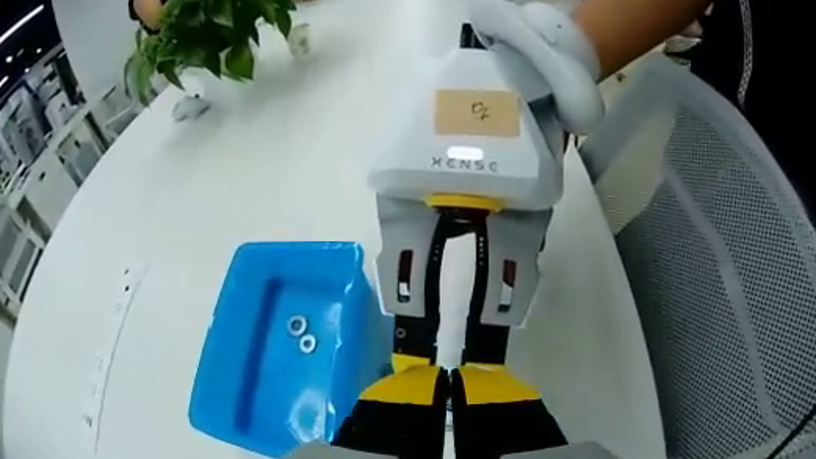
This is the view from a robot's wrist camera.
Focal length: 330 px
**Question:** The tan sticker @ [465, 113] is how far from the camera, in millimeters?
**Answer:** 94mm

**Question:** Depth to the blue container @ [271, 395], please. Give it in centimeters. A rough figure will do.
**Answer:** 21cm

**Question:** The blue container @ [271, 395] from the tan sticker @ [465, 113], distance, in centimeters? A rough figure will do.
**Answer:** 26cm

